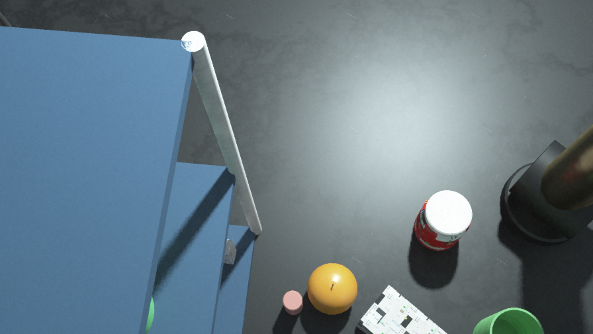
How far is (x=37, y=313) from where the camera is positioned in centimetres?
43.0

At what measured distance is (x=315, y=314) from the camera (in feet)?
3.349

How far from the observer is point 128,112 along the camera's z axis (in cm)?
48.2

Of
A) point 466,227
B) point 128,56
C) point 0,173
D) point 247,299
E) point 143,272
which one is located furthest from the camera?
point 247,299

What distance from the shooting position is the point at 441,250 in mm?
1043

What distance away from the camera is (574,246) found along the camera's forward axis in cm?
105.0

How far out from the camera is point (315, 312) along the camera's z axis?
40.23 inches

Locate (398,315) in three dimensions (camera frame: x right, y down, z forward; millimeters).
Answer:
(158, 229, 952)

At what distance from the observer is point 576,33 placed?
1.193 meters

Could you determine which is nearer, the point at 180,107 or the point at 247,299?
the point at 180,107

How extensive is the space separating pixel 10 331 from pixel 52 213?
0.282 feet

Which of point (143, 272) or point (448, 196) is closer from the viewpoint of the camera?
point (143, 272)

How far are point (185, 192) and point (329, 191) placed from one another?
0.379m

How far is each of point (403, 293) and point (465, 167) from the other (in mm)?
254

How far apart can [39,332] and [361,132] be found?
2.577ft

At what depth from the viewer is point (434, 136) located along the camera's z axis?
1126mm

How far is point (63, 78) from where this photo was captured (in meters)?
0.494

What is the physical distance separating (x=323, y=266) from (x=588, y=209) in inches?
16.16

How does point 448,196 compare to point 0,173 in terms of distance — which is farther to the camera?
point 448,196

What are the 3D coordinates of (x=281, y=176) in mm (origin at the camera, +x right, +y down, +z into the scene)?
(-27, 17, 1106)

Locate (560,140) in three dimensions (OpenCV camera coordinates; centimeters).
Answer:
(47.7, -4.9, 111.8)

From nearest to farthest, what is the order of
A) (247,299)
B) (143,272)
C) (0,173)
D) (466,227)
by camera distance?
(143,272) < (0,173) < (466,227) < (247,299)

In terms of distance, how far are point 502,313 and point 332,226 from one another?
30.7cm
